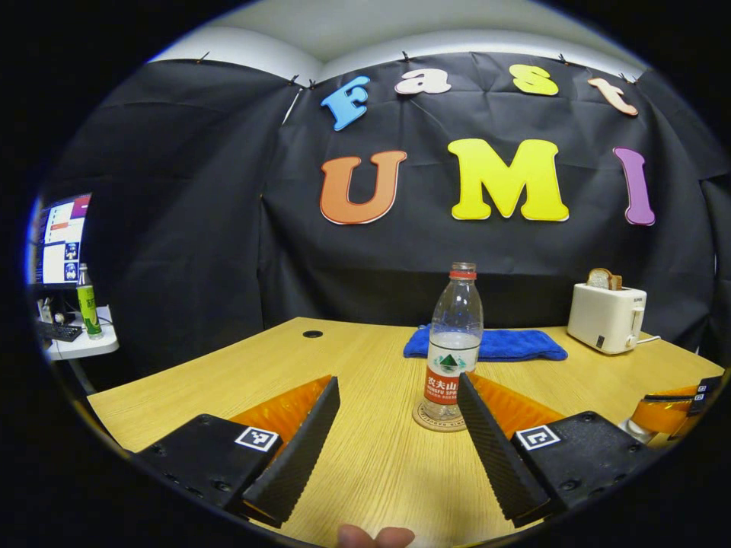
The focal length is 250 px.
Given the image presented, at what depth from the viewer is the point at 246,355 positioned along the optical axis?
0.431 m

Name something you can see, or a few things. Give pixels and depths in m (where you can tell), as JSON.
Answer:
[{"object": "round coaster", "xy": [439, 418], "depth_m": 0.222}, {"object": "monitor", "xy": [62, 240]}, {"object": "clear water bottle", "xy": [455, 342]}, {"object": "blue towel", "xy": [503, 344], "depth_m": 0.410}, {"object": "green bottle", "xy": [85, 301]}, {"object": "wooden table", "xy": [259, 365], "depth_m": 0.389}]

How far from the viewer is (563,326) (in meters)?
0.484

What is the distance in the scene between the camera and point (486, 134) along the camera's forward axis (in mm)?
549

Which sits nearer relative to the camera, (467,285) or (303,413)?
(303,413)

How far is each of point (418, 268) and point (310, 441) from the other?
0.561m

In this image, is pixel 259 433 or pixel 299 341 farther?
pixel 299 341

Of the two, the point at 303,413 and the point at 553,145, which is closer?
the point at 303,413

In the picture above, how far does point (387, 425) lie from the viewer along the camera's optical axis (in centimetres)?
23.3

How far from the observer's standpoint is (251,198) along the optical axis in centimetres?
77.1

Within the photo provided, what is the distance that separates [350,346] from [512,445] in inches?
18.02

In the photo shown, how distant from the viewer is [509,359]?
1.189ft

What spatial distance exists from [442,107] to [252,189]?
740mm

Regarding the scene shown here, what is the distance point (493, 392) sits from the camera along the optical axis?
10.4 centimetres

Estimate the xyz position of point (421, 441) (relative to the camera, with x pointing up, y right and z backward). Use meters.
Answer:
(-0.204, 0.051, -0.198)

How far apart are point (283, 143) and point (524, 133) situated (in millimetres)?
899

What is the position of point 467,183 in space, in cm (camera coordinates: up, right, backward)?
(27.7, 26.4, -56.6)

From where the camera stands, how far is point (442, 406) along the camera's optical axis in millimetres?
219
